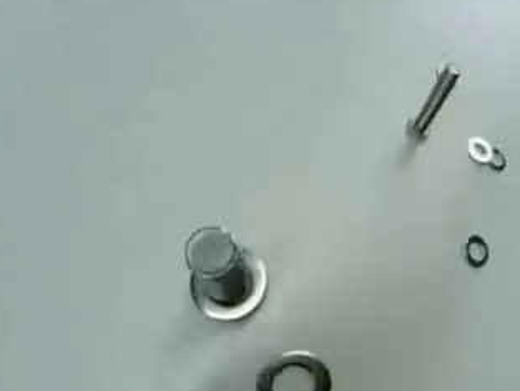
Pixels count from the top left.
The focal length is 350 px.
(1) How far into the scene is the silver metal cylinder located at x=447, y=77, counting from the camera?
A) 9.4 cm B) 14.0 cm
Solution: B
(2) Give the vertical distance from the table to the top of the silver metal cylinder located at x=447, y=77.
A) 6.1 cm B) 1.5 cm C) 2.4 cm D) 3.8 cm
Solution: A
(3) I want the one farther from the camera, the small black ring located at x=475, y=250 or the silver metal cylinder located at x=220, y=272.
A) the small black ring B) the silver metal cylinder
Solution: A
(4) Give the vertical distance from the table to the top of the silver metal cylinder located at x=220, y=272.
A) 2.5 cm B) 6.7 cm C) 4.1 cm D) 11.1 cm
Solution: B
